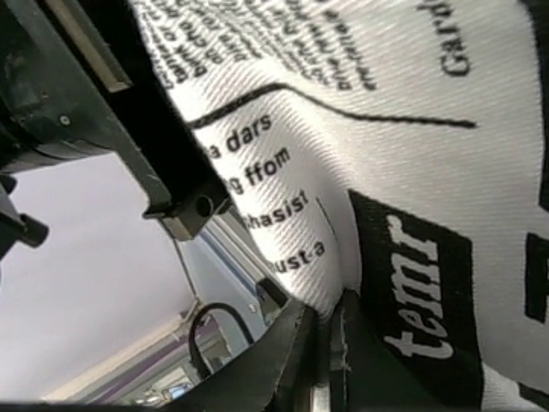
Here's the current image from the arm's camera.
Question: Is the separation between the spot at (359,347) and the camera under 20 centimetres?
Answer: yes

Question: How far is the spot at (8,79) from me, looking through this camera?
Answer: 20.1 centimetres

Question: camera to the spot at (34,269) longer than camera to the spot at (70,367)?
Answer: no

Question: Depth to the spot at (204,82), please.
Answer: 10.9 centimetres

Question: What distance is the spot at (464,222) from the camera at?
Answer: 10.4 centimetres

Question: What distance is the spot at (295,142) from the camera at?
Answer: 11.4 centimetres

